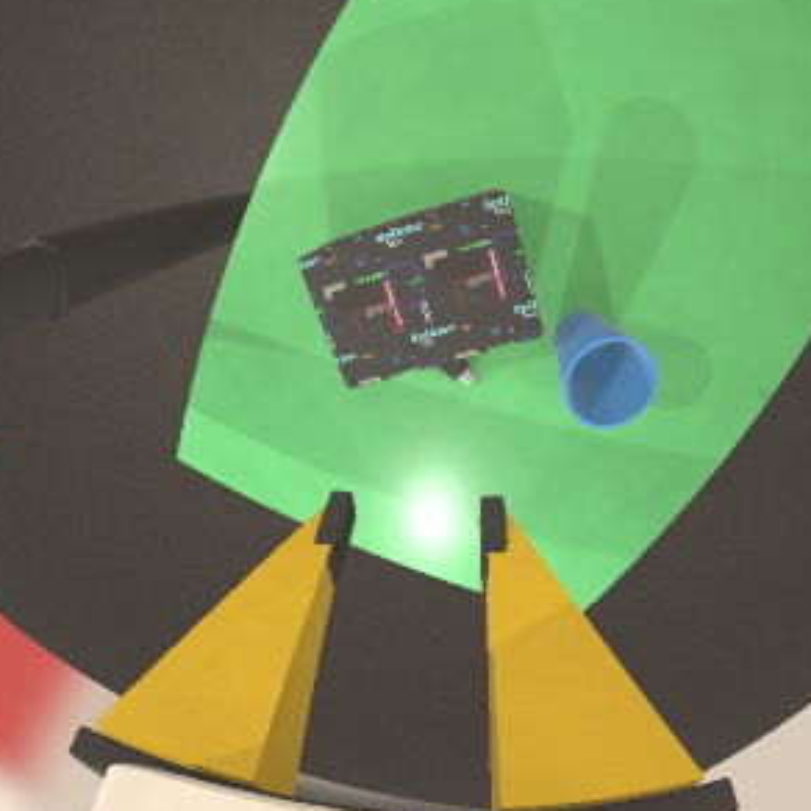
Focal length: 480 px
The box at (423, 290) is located 19.9 centimeters from the end effector's fingertips.
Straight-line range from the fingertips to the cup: 28.5 centimeters.
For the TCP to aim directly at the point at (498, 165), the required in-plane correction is 3.4 centimeters right and 6.6 centimeters up.
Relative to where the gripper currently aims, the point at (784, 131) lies 28.1 centimeters right and 12.1 centimeters up.
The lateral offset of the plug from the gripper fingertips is 0.4 centimeters right.
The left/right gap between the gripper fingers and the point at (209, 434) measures 24.4 centimeters left.
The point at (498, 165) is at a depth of 33.1 centimeters.
